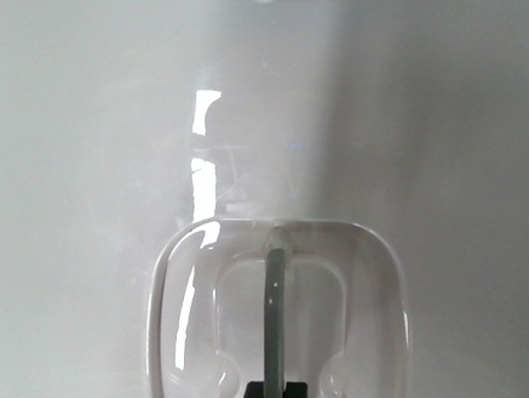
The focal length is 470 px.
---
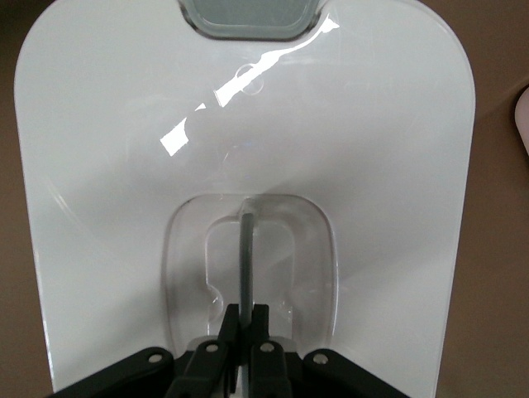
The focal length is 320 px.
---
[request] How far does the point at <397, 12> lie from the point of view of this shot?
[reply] 15.7 cm
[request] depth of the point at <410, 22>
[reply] 15.9 cm
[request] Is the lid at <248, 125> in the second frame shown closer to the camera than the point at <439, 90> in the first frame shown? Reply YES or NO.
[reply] YES
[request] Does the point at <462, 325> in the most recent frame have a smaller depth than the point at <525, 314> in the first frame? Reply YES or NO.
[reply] NO
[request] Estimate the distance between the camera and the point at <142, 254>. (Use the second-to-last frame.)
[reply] 21.9 cm
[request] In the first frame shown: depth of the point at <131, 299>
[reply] 22.2 cm
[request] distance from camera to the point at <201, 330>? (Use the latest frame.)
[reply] 19.6 cm
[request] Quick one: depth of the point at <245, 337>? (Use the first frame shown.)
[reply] 21.5 cm
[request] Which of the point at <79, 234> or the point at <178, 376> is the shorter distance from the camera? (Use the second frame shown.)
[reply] the point at <178, 376>
